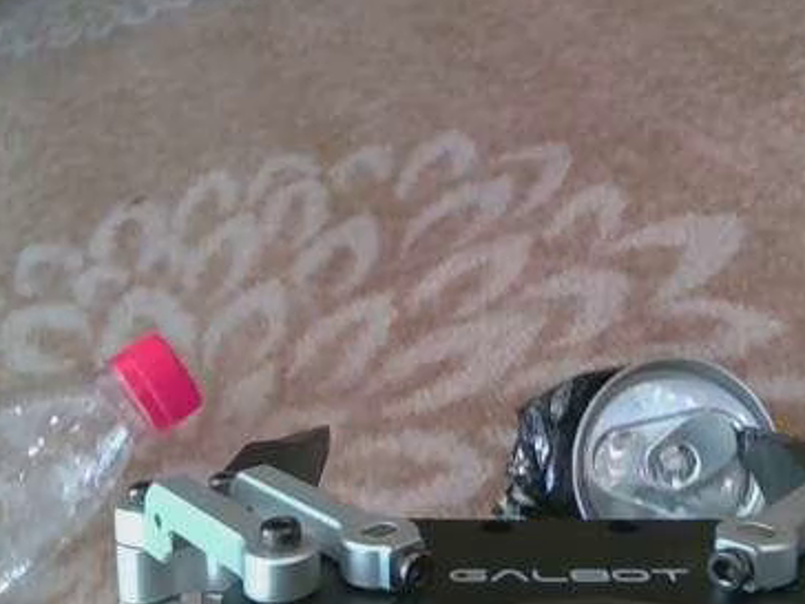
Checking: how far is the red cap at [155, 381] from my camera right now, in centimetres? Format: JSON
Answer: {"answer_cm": 28.4}
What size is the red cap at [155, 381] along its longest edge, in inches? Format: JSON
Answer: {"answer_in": 1.2}
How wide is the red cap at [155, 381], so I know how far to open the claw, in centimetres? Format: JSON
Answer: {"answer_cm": 2.0}
